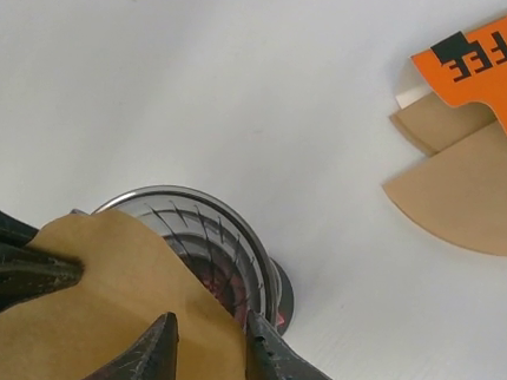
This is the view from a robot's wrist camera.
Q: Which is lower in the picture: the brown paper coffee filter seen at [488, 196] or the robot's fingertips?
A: The robot's fingertips are lower in the picture.
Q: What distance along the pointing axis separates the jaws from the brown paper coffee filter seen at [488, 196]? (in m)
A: Approx. 0.186 m.
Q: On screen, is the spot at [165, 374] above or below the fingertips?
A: The spot at [165, 374] appears below the fingertips in the image.
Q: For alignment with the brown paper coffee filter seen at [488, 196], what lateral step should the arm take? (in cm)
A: Something like 21.1 cm right.
